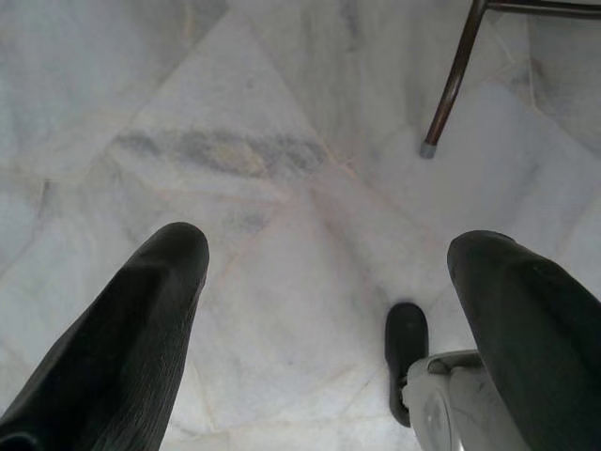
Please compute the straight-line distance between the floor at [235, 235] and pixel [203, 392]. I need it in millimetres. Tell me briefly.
Roughly 269 mm in a straight line.
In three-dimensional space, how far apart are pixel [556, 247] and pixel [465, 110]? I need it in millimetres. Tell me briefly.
approx 275 mm
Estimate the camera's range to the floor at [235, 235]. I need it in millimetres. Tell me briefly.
665 mm, roughly.
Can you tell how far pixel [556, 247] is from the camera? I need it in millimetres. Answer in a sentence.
It's 631 mm away.
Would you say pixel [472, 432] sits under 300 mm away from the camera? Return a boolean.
True
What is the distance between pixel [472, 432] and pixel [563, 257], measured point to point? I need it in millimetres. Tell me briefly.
Close to 531 mm.
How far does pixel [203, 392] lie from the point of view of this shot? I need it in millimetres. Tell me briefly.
Depth: 644 mm.
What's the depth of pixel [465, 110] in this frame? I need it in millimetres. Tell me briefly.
About 659 mm.
